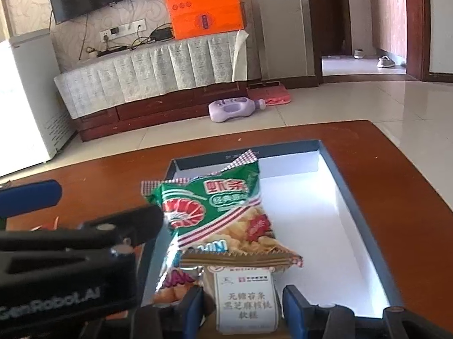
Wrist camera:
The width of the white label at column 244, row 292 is 1in.
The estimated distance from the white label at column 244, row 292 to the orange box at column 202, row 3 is 68in.
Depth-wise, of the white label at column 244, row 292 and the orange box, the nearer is the white label.
